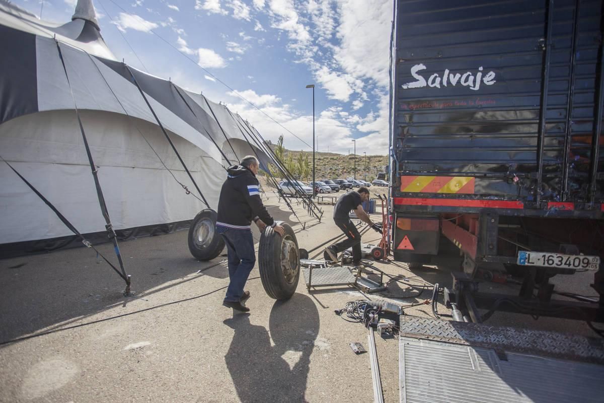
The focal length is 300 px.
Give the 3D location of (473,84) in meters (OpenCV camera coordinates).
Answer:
(1.75, -1.19, 3.07)

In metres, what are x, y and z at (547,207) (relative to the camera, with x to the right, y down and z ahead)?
(2.32, 0.05, 2.84)

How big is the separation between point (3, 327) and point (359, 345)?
3825 mm

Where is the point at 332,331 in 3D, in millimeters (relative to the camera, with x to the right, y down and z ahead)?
(329, 1406, 3254)

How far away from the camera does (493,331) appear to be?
2.52m

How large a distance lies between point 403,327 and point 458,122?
2.12 metres

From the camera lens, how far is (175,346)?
9.75 ft

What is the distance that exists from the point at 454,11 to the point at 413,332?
3.25 m

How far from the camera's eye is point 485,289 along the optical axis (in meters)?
4.72

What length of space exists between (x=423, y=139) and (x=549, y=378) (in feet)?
7.46

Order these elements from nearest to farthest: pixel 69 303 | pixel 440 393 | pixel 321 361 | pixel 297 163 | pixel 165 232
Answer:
pixel 440 393 < pixel 321 361 < pixel 69 303 < pixel 165 232 < pixel 297 163

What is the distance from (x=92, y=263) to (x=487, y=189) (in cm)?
680

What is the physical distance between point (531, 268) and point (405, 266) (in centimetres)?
267

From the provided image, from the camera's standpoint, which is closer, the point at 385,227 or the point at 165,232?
the point at 385,227

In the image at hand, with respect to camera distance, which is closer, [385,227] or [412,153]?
[412,153]

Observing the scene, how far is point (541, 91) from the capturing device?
114 inches

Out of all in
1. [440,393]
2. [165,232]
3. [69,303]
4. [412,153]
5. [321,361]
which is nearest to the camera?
[440,393]

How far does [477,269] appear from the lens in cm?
399

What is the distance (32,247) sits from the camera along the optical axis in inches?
263

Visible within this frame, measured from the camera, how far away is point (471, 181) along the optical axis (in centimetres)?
308

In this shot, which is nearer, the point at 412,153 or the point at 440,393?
the point at 440,393

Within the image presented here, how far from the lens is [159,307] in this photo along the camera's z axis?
392 cm

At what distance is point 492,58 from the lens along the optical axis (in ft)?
9.95
